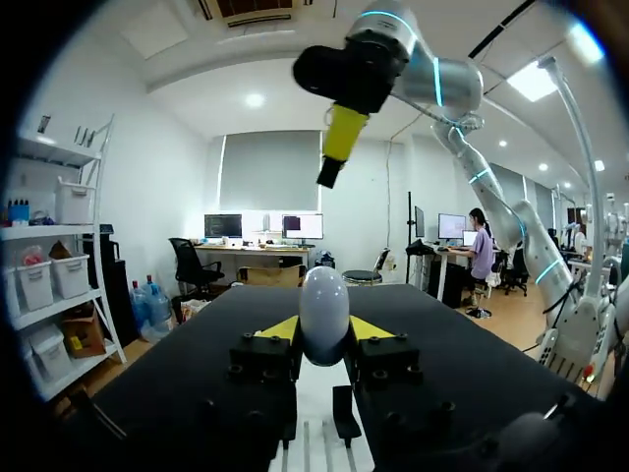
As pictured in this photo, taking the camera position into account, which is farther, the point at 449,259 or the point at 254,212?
the point at 254,212

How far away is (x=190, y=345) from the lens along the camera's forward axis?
28.5 cm

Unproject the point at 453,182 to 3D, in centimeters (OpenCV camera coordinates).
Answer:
(197.5, -87.9, 262.8)

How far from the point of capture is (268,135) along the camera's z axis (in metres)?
2.738

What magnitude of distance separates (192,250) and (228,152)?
1.738m

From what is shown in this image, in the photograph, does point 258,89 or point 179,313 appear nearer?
point 179,313

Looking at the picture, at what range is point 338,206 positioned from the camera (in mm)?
2743

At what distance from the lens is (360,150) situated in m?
2.739

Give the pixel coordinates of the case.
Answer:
[324, 314]

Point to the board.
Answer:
[320, 442]

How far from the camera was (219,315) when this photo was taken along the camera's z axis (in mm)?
438

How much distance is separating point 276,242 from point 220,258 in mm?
811

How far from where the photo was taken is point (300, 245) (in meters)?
2.440

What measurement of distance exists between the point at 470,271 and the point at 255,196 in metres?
2.974

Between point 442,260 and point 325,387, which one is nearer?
point 325,387

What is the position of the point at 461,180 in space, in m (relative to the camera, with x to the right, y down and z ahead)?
(2.187, -0.949, 2.675)

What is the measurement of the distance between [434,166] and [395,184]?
708mm

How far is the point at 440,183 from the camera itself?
8.623 ft

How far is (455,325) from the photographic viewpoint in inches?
14.56
